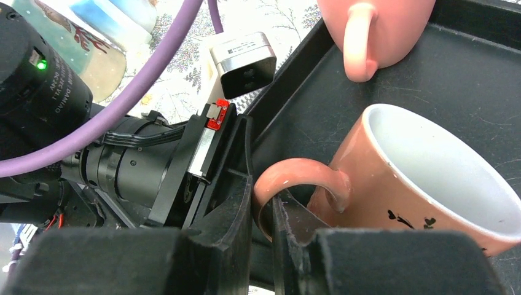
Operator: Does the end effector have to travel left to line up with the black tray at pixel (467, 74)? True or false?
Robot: false
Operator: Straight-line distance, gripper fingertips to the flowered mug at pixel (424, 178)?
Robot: 83 millimetres
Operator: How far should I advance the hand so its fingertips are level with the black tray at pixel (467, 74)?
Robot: 94 millimetres
